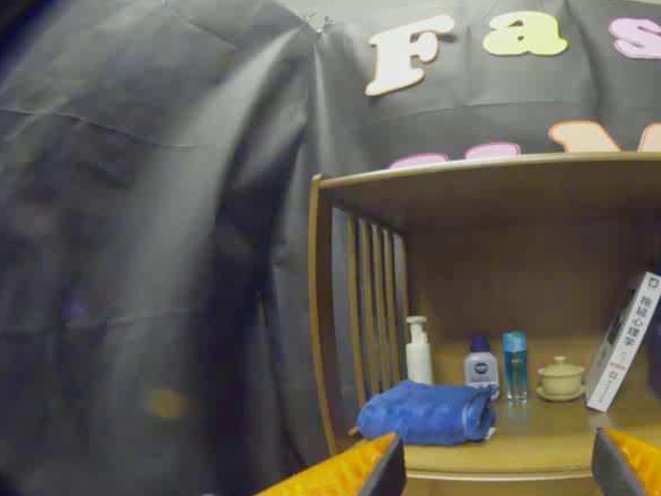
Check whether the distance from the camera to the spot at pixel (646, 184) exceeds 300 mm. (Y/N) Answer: Y
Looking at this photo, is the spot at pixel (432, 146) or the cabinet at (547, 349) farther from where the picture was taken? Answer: the spot at pixel (432, 146)
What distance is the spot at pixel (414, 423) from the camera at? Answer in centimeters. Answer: 51.9 cm
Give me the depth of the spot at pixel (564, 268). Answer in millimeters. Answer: 759 mm
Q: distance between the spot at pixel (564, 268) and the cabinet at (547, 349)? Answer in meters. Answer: 0.236 m
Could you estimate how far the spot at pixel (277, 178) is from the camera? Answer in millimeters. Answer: 1331 mm
